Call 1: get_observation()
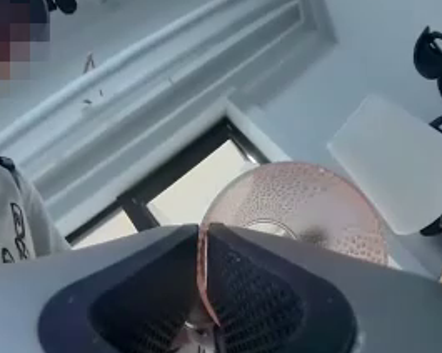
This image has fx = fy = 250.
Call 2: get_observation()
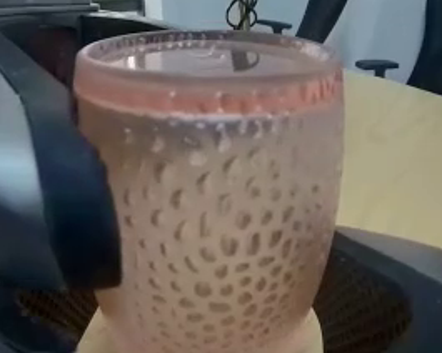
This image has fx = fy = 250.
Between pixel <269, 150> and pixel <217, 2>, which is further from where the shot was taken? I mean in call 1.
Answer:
Pixel <269, 150>
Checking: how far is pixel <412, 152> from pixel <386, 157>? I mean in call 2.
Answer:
0.04 meters
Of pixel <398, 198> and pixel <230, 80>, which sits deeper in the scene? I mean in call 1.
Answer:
Pixel <230, 80>
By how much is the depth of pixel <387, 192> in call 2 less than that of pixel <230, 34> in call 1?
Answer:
1.21 meters
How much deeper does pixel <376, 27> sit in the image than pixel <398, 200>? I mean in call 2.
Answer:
0.91 meters
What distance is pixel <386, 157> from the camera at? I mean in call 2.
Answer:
0.24 meters
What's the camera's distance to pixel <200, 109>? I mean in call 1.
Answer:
1.56 meters
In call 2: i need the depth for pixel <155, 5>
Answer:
1.08 meters
